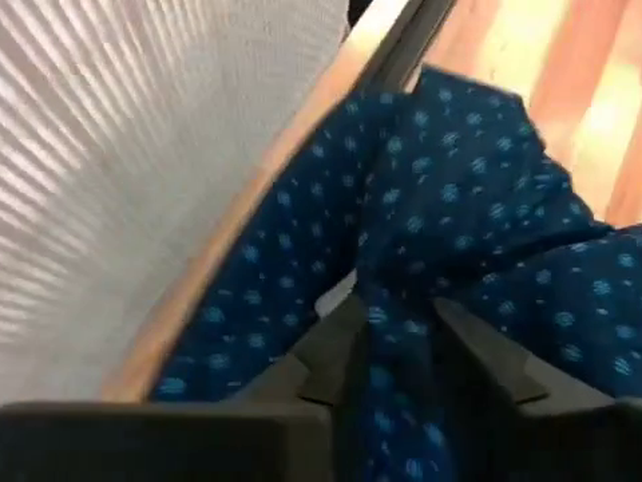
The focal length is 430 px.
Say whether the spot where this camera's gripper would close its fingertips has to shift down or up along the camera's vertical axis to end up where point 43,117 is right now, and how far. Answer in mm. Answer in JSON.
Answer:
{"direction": "up", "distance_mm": 45}

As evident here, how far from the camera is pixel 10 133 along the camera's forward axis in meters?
0.087

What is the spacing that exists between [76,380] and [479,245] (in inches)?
5.78

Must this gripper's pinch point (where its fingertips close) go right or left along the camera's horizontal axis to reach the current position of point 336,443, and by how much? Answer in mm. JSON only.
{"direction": "left", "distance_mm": 18}

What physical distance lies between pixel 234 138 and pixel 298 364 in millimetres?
128

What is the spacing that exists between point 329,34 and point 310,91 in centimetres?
2.9

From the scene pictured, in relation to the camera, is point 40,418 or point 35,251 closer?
point 40,418

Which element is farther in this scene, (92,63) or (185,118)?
(185,118)

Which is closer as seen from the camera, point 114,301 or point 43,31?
point 43,31

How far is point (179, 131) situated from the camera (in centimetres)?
14.0

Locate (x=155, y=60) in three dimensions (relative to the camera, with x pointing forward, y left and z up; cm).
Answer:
(11.3, 4.1, 4.5)

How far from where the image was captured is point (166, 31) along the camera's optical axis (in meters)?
0.112

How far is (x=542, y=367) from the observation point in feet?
0.216

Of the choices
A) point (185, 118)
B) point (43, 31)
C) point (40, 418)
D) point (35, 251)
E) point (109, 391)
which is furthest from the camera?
point (109, 391)

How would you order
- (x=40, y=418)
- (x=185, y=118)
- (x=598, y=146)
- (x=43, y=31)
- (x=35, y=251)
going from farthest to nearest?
(x=598, y=146) → (x=185, y=118) → (x=35, y=251) → (x=43, y=31) → (x=40, y=418)

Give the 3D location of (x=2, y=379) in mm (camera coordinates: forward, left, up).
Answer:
(122, 84, -37)

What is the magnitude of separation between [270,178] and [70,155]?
110 mm

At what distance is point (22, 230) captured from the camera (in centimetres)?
10.3

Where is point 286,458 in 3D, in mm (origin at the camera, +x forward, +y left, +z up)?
(35, 3, -18)

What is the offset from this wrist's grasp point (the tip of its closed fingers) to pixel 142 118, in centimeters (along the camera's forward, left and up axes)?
(1.2, 6.8, 5.3)

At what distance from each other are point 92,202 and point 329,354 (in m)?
0.082

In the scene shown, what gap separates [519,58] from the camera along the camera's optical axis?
0.795 ft

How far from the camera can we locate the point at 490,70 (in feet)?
0.785

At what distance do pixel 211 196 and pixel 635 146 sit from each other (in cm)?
22.2

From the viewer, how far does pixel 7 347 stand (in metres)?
0.117

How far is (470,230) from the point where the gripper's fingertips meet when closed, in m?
0.054

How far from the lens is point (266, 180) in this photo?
0.209m
